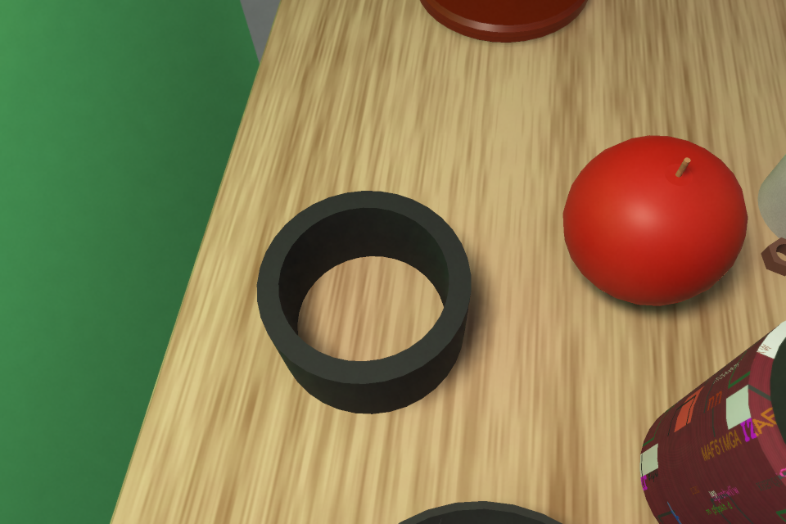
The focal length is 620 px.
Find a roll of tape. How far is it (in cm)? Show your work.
Position in the image: (341, 242)
Edges: (363, 191), (363, 413)
Size in pixels = 413 - 191 = 222 px
Physical size ~ 10.4 cm
Depth = focal length * physical size / size in pixels = 620 * 10.4 / 222 = 29.0 cm
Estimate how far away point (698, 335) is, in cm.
30.9
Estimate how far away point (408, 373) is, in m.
0.257
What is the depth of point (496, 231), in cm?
34.2
